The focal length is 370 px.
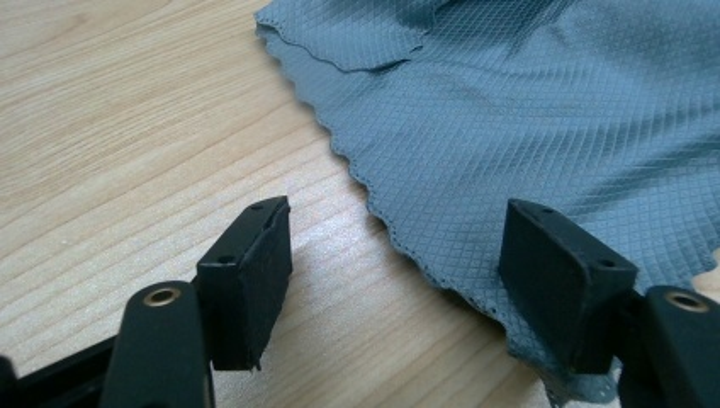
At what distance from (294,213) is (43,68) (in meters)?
0.127

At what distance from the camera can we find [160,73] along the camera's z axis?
0.487 ft

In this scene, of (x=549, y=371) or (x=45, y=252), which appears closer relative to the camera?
(x=549, y=371)

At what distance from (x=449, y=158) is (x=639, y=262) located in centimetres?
5.5

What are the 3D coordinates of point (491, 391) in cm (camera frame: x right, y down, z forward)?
(3.3, 4.7, 9.2)

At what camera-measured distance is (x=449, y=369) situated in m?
0.094

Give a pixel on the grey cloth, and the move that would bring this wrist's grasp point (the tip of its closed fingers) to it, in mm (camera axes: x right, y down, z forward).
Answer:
(544, 109), offset (54, -40, 13)

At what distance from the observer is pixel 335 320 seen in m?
0.100

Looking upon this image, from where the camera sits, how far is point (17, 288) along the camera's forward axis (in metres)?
0.104

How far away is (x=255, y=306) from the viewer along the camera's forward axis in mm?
70

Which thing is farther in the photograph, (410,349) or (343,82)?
(343,82)

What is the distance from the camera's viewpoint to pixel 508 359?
0.095 metres

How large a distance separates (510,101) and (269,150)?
86mm

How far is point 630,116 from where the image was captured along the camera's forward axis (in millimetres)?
121

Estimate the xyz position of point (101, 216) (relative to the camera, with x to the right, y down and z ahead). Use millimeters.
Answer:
(-82, 4, 115)

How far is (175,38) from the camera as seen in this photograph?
16.0cm

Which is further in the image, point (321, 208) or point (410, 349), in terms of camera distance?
point (321, 208)

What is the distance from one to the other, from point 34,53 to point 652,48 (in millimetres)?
249
